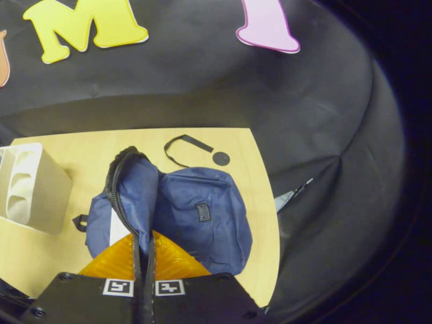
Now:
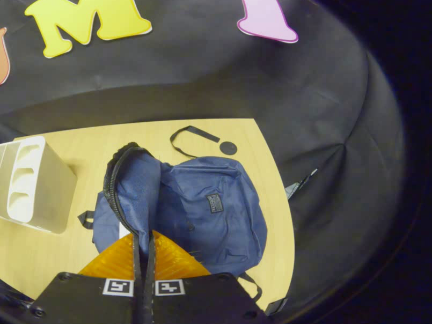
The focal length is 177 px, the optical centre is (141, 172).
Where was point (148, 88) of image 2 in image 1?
[144, 96]
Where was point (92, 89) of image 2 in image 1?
[89, 96]
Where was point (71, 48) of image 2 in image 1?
[68, 54]
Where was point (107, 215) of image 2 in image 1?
[100, 219]
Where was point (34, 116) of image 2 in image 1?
[33, 119]
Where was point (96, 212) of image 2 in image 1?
[89, 216]
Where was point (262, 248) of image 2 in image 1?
[245, 258]
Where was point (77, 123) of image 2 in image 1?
[74, 128]
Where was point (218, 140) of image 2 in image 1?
[211, 150]
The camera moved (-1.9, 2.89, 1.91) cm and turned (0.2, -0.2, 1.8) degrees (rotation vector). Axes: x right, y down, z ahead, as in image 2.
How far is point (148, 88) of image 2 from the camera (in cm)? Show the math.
Same point in image 1: (144, 96)
Lens distortion: too large to triangulate
Estimated depth ≈ 49.9 cm
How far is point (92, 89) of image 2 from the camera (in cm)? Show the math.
Same point in image 1: (89, 96)
Lens distortion: too large to triangulate
Estimated depth ≈ 52.3 cm
